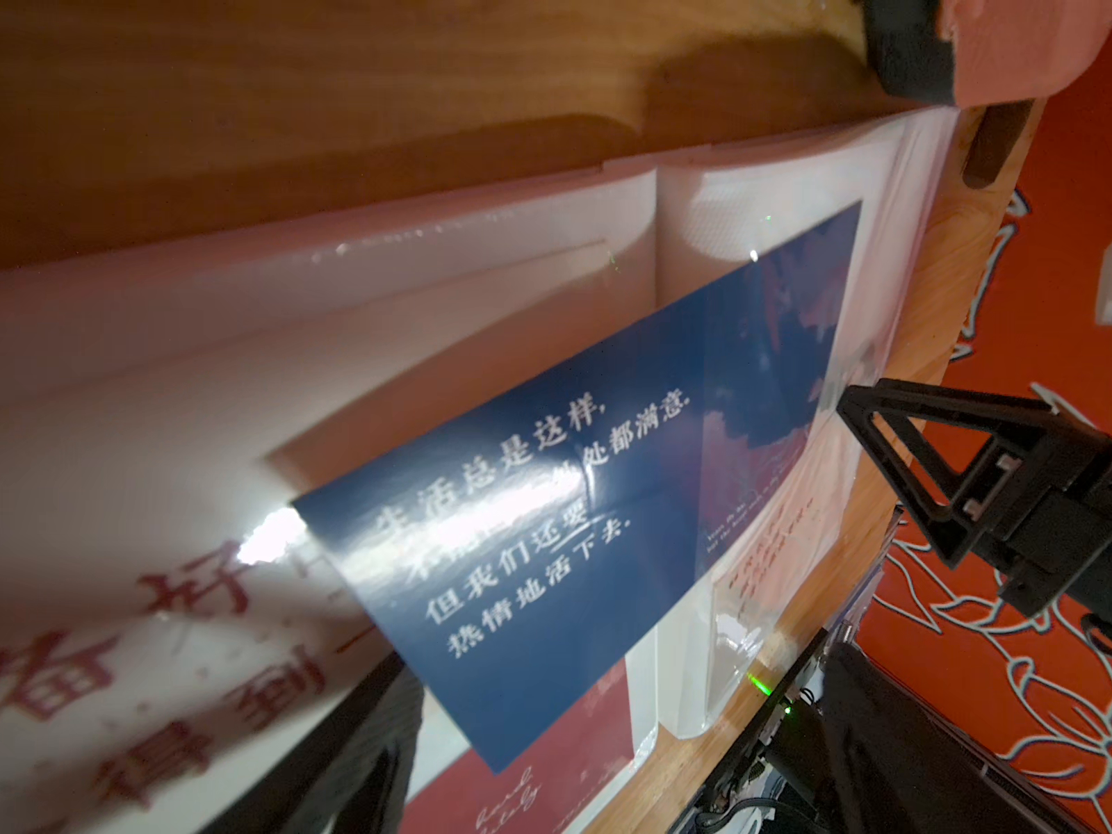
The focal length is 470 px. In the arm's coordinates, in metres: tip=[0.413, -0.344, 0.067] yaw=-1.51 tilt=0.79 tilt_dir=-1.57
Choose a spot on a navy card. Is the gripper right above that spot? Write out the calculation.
Navy card: pixel (560, 504)
Where the gripper would land: (551, 595)
Gap right in the image ≈ 0.005 m
Gap up in the image ≈ 0.023 m
Image right, in the arm's axes = (cos(yaw), sin(yaw)) = (cos(-1.51), sin(-1.51)) = (0.061, -0.998)
Image up, in the arm's axes = (-sin(yaw), cos(yaw)) = (0.998, 0.061)
Move = gap right × image right + gap up × image up = 0.005 × (0.061, -0.998) + 0.023 × (0.998, 0.061) = (0.023, -0.004) m
Target = tip + move = (0.413, -0.344) + (0.023, -0.004) = (0.436, -0.348) m
Distance to move = √(0.023² + (-0.004)²) = 0.023 m
Lined up (within 0.02 m)? 0.023 ≥ 0.02, so no
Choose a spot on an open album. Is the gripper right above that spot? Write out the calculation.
Open album: pixel (163, 361)
Where the gripper would land: (551, 595)
Gap right in the image ≈ -0.044 m
Gap up in the image ≈ 0.067 m
Image right, in the arm's axes = (cos(yaw), sin(yaw)) = (cos(-1.51), sin(-1.51)) = (0.061, -0.998)
Image up, in the arm's axes = (-sin(yaw), cos(yaw)) = (0.998, 0.061)
Move = gap right × image right + gap up × image up = -0.044 × (0.061, -0.998) + 0.067 × (0.998, 0.061) = (0.064, 0.048) m
Target = tip + move = (0.413, -0.344) + (0.064, 0.048) = (0.477, -0.296) m
Distance to move = √(0.064² + 0.048²) = 0.080 m
Lined up (within 0.02 m)? 0.080 ≥ 0.02, so no
